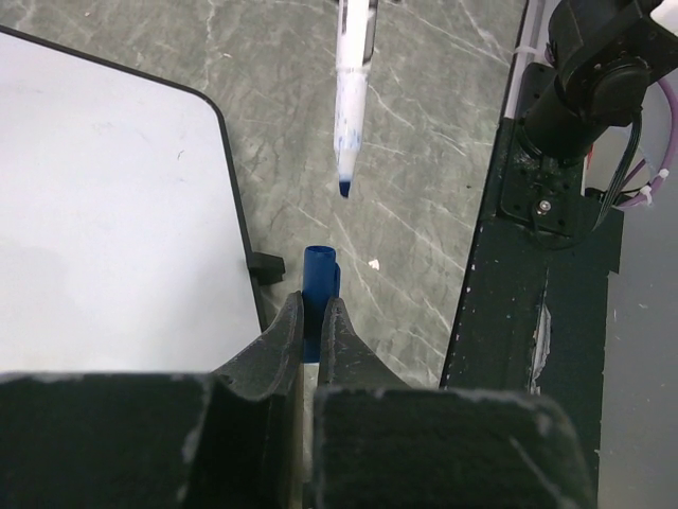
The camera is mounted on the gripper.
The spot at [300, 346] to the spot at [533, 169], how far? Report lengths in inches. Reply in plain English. Taking depth into account, the spot at [300, 346] and the spot at [533, 169] are 13.8 in apart.
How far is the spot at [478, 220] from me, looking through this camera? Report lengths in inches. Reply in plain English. The spot at [478, 220] has a depth from the camera of 14.3 in.
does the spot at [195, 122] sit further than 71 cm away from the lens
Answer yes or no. No
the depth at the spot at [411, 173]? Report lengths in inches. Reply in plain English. The distance from the camera to the spot at [411, 173] is 14.8 in.
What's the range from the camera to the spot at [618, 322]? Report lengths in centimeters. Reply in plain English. In camera coordinates, the spot at [618, 322] has a depth of 32.9 cm.
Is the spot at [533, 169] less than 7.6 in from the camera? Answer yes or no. No
